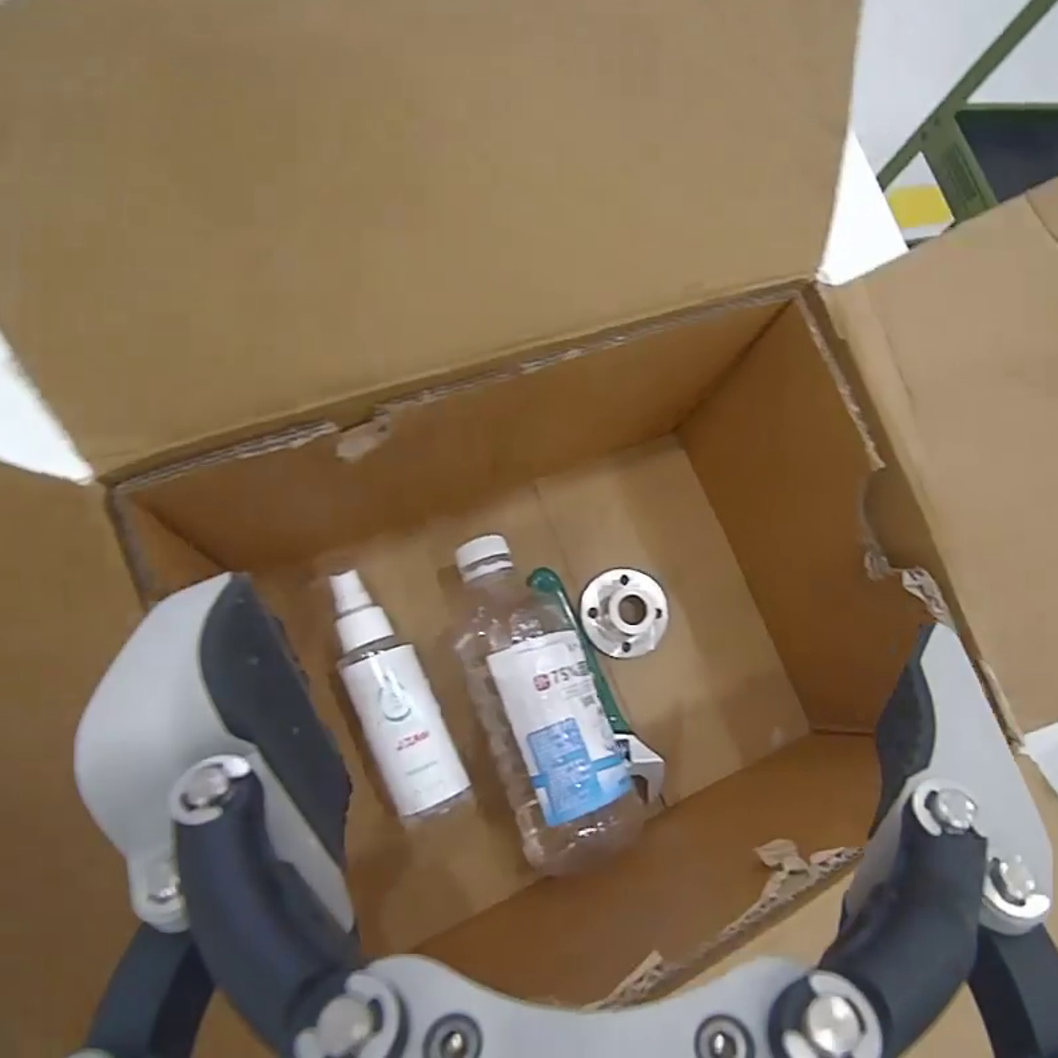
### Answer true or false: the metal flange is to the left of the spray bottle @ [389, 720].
false

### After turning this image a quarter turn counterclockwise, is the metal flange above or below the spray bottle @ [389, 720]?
above

